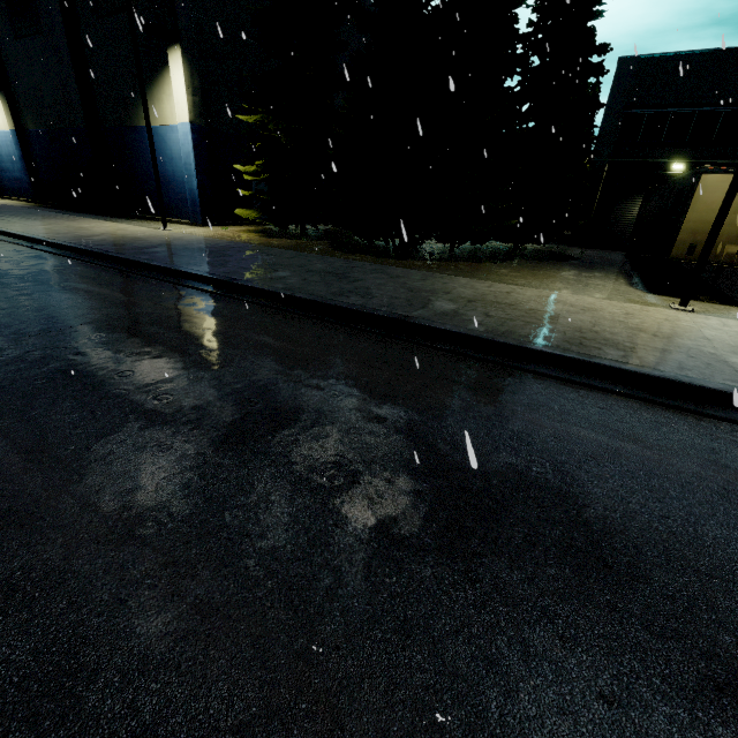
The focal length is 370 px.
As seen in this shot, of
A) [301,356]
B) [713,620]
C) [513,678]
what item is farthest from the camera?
[301,356]

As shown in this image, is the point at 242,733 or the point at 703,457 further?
the point at 703,457

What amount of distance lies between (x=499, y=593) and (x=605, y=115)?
28.5m

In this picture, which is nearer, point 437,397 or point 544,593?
point 544,593

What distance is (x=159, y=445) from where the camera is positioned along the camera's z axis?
378cm

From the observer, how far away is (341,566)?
268 centimetres

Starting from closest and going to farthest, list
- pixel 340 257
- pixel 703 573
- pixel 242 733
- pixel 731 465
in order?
pixel 242 733, pixel 703 573, pixel 731 465, pixel 340 257

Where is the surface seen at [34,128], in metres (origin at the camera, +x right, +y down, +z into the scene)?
(-25.18, -18.07, 27.73)

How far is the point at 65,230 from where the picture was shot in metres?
16.0

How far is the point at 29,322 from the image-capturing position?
6668mm

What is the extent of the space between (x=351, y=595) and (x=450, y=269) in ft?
42.2

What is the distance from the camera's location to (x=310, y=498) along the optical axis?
3.25 metres

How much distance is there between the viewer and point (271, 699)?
196cm

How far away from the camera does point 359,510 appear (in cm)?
317

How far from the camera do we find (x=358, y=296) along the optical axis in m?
8.66

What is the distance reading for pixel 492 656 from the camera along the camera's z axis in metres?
2.21

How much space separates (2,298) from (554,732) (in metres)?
11.1

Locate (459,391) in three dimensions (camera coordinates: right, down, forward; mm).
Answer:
(1287, 320, 5246)

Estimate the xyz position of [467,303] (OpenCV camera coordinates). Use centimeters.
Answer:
(232, -153, 869)

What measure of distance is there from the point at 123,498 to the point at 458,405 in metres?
3.76

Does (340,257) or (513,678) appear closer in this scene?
(513,678)

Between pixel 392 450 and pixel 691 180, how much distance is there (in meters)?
12.9

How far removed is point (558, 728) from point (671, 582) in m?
1.50
